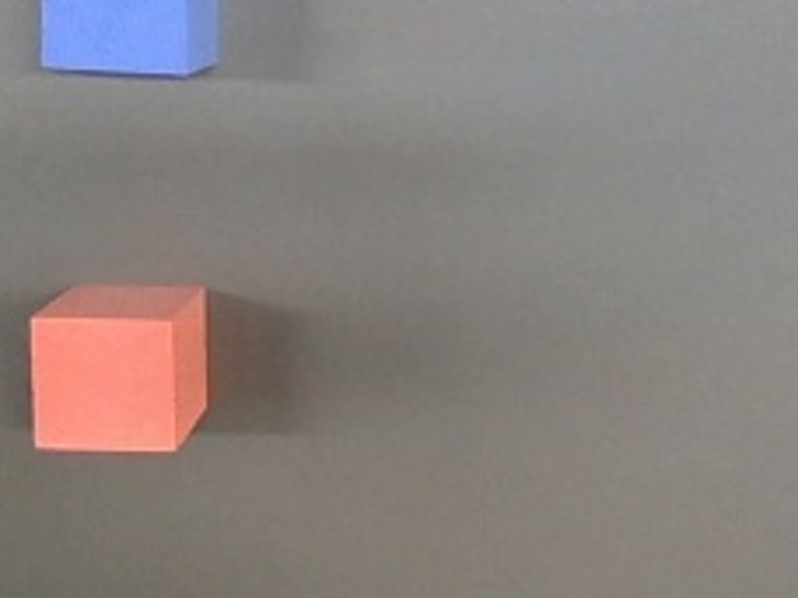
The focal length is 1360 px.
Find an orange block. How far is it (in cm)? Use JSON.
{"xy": [117, 347], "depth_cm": 58.2}
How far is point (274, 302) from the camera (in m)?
0.643
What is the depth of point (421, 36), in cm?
62.3
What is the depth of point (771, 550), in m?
0.672
